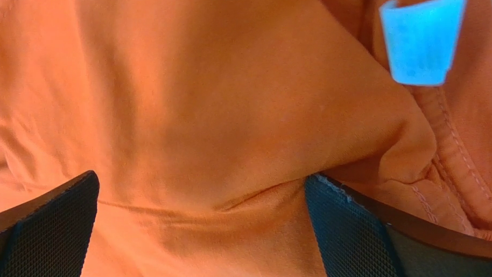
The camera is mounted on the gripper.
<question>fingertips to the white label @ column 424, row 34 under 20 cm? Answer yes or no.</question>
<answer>Yes</answer>
